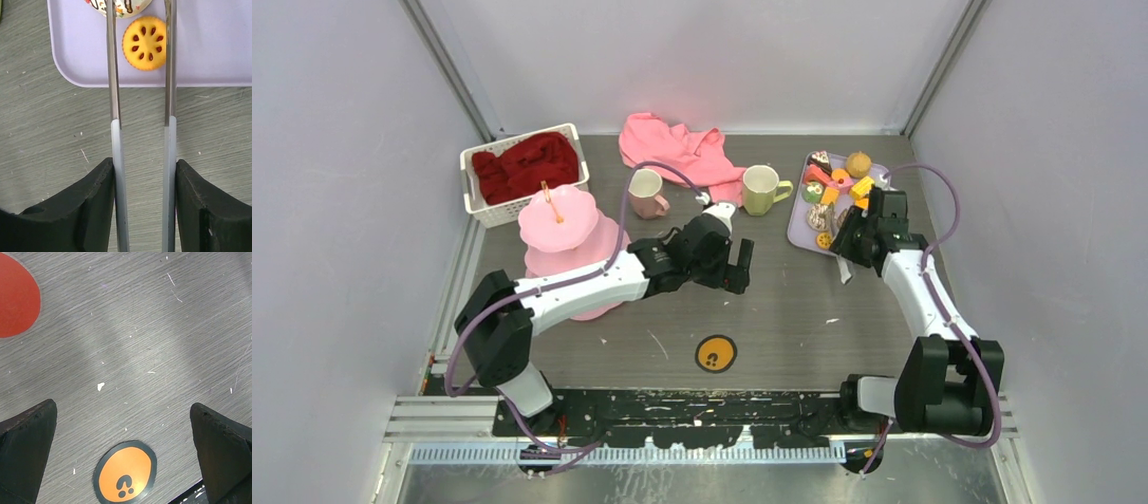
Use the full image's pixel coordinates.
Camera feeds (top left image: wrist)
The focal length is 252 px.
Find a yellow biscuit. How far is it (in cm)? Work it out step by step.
Pixel: (144, 43)
Edge pixels: (144, 16), (144, 70)
Apparent span = 70 - 16 = 54 px
Real span ≈ 4.5 cm
Distance = focal length * real span / apparent span = 252 * 4.5 / 54 = 21.0 cm
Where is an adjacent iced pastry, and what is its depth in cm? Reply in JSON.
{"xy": [129, 2], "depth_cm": 20.2}
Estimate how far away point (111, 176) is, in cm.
12.2
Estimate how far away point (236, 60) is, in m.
0.210
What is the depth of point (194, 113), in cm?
23.3
